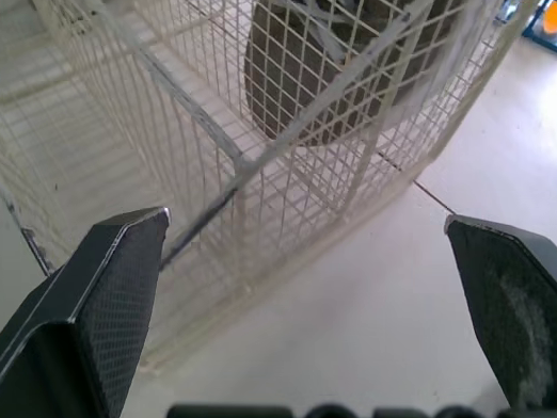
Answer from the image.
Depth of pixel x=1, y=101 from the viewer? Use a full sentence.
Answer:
From the viewpoint of this photo, pixel x=1, y=101 is 0.324 metres away.
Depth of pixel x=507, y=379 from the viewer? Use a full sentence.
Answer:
From the viewpoint of this photo, pixel x=507, y=379 is 0.077 metres away.
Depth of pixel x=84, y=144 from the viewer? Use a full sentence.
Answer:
From the viewpoint of this photo, pixel x=84, y=144 is 0.308 metres away.
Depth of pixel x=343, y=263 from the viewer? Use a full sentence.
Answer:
From the viewpoint of this photo, pixel x=343, y=263 is 0.275 metres away.
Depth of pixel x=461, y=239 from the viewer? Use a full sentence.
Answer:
From the viewpoint of this photo, pixel x=461, y=239 is 0.096 metres away.
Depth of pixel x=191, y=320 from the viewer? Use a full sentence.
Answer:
From the viewpoint of this photo, pixel x=191, y=320 is 0.245 metres away.
